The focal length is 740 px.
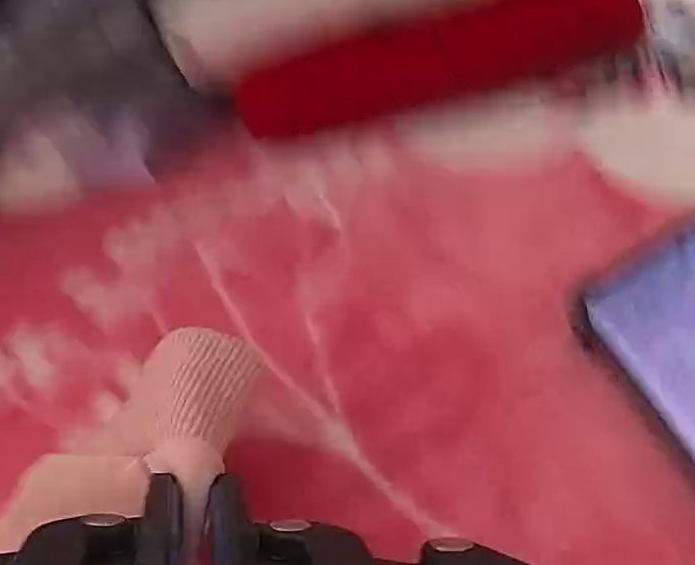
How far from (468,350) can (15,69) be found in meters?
0.258

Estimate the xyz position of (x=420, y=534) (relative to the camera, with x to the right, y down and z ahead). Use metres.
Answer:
(0.019, 0.061, 0.174)

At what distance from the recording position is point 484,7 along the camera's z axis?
283mm

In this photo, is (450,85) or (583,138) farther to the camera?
(450,85)

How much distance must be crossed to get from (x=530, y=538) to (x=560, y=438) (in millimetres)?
28

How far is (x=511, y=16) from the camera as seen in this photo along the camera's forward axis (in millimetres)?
283

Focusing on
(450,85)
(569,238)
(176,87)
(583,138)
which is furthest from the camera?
(176,87)

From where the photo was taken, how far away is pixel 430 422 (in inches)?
7.78

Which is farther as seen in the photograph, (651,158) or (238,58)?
(238,58)

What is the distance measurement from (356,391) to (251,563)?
12.3 centimetres

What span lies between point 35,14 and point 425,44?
18.2cm

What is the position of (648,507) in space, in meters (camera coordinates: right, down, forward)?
(0.072, 0.050, 0.158)

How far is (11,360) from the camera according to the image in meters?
0.278

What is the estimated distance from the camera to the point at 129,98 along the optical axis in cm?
34.1

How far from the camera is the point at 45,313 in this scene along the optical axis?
0.971ft

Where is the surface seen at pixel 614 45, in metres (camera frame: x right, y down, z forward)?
(0.114, -0.097, 0.285)

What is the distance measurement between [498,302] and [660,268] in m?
0.050

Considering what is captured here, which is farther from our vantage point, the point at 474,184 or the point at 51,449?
the point at 474,184

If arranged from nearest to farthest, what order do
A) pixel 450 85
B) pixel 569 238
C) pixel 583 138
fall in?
1. pixel 569 238
2. pixel 583 138
3. pixel 450 85

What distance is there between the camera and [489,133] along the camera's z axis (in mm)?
286

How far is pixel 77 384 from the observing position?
0.254 m

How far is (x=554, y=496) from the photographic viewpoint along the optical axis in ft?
0.556

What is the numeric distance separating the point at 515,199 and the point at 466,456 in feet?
0.329
